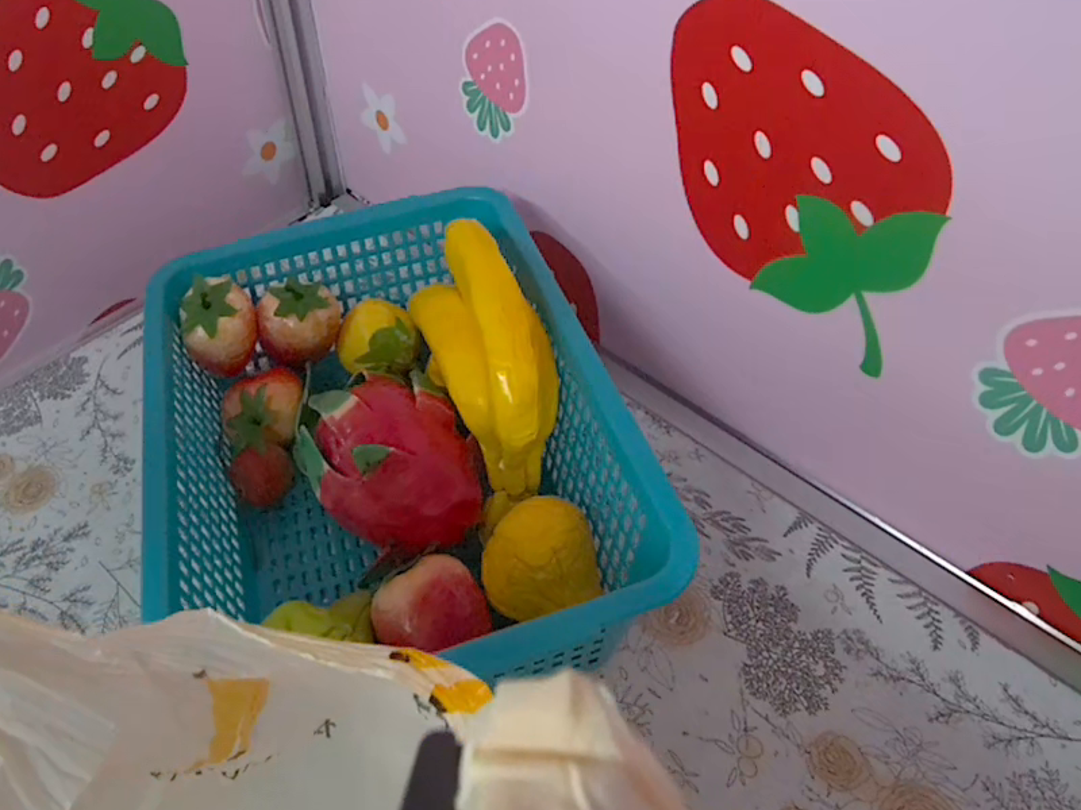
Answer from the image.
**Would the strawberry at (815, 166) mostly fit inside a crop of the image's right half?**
Yes.

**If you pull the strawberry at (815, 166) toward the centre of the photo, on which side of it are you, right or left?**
Left.

